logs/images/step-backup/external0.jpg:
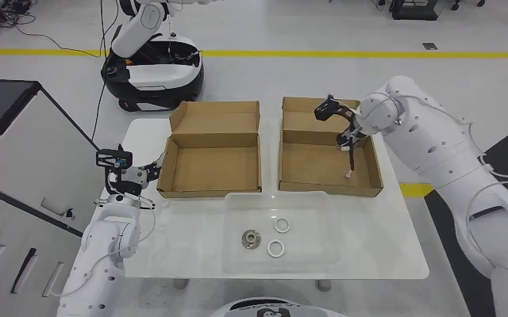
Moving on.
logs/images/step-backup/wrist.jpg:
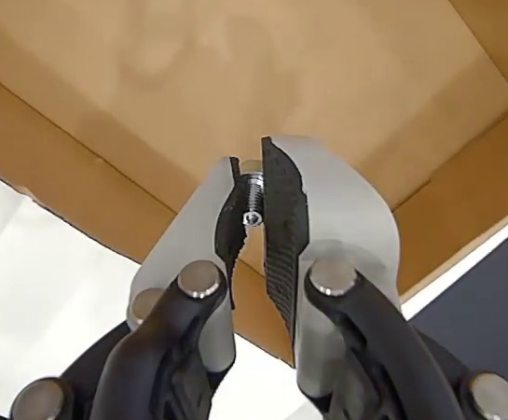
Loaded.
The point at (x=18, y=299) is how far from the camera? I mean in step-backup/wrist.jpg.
32.9 cm
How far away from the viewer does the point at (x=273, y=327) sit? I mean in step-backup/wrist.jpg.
28.6 cm
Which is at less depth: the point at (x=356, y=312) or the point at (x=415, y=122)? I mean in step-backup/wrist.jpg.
the point at (x=356, y=312)
